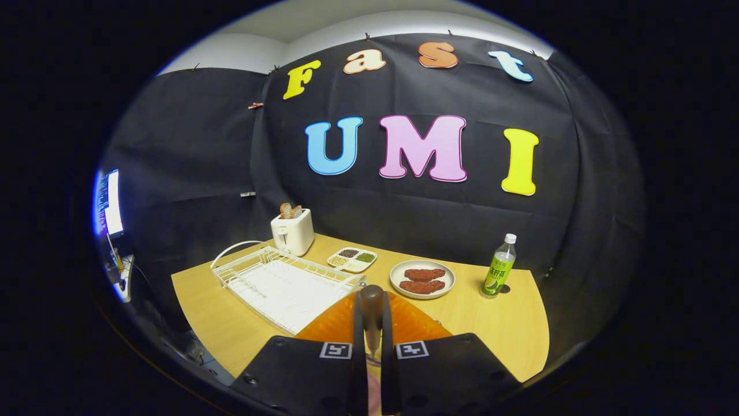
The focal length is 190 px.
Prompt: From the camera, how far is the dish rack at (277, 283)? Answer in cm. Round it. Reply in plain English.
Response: Maybe 49 centimetres.

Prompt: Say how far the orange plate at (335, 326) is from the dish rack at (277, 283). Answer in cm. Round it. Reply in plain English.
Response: 51 centimetres

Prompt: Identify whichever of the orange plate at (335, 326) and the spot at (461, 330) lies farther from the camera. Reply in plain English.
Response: That would be the spot at (461, 330).

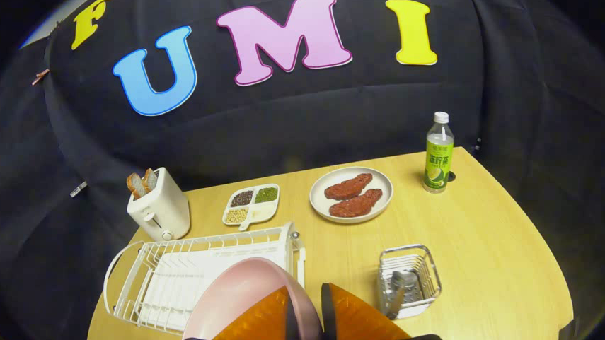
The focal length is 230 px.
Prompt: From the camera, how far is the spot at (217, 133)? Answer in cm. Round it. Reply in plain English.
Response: Maybe 68 centimetres.

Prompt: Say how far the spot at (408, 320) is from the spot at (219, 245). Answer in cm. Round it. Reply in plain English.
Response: 43 centimetres

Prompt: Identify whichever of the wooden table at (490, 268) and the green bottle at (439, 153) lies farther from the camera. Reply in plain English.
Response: That would be the green bottle.

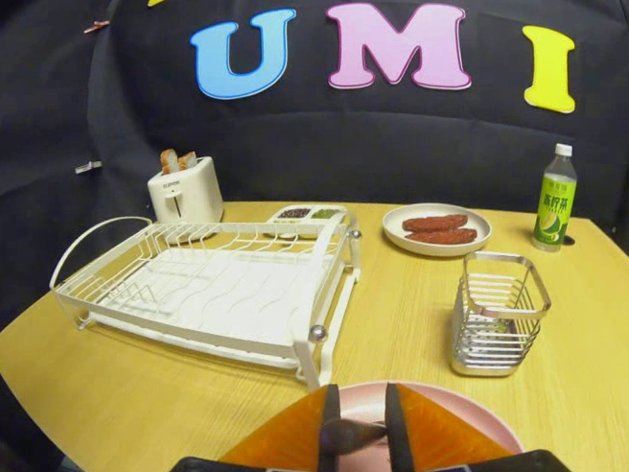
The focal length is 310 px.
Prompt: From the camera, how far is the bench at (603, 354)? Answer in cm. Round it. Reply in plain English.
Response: Maybe 21 centimetres.

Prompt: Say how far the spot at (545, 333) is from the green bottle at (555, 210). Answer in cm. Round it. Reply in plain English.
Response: 27 centimetres

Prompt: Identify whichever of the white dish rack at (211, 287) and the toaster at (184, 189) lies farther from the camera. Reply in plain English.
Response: That would be the toaster.

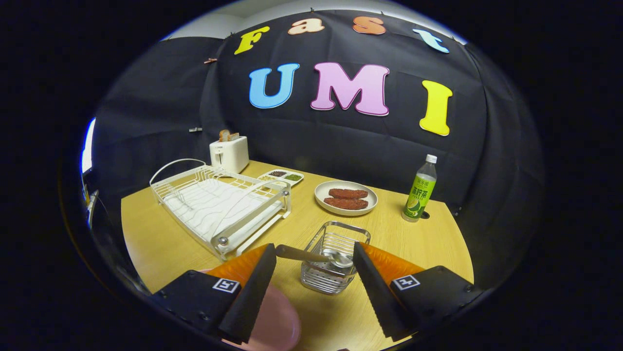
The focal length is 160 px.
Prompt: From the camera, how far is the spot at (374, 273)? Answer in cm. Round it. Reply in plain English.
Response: Maybe 9 centimetres.

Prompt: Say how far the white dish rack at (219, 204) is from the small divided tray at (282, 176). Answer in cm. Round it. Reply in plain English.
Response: 27 centimetres

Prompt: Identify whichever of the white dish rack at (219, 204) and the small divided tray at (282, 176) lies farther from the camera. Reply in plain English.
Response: That would be the small divided tray.

